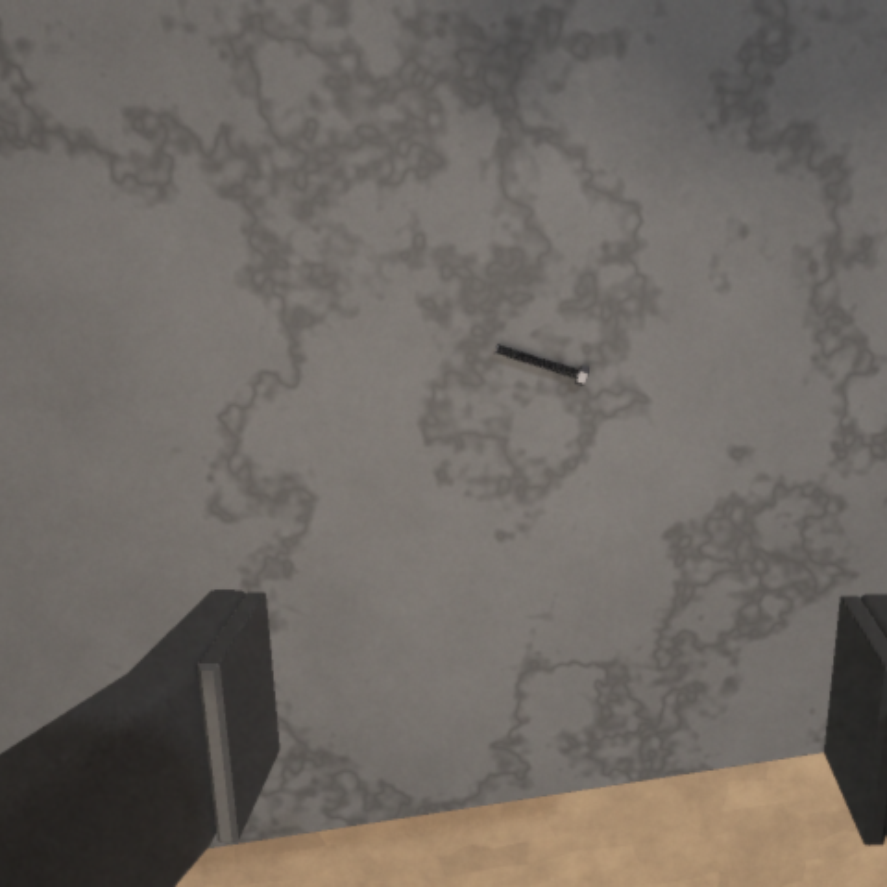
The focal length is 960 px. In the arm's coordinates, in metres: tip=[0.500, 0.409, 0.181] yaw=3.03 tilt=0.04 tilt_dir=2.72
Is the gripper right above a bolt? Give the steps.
Bolt: pixel (547, 364)
Spot straight below the gripper: (530, 312)
Gap right in the picture ≈ 0.005 m
Gap up in the picture ≈ -0.017 m
Picture right, in the arm's axes = (cos(yaw), sin(yaw)) = (cos(3.03), sin(3.03)) = (-0.994, 0.111)
Picture up, in the arm's axes = (-sin(yaw), cos(yaw)) = (-0.111, -0.994)
Move = gap right × picture right + gap up × picture up = 0.005 × (-0.994, 0.111) + (-0.017) × (-0.111, -0.994) = (-0.003, 0.017) m
New position = tip + move = (0.500, 0.409) + (-0.003, 0.017) = (0.497, 0.426) m
Length of the move = √((-0.003)² + 0.017²) = 0.017 m
Lined up (within 0.02 m)? 0.017 < 0.02, so yes
